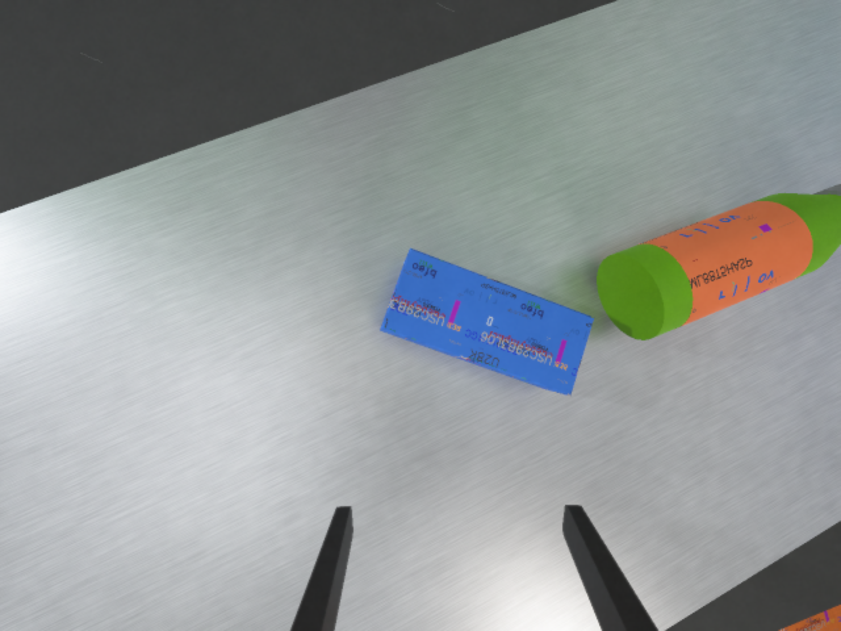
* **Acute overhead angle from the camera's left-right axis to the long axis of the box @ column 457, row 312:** 19 degrees
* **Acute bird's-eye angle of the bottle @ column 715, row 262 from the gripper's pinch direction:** 20 degrees
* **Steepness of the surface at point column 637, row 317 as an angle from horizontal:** 90 degrees
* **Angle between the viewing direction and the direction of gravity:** 8 degrees
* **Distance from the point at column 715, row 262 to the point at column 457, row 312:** 117 mm
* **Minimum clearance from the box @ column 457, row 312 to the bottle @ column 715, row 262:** 23 mm
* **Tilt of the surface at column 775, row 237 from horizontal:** 9 degrees
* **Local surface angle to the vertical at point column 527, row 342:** 90 degrees
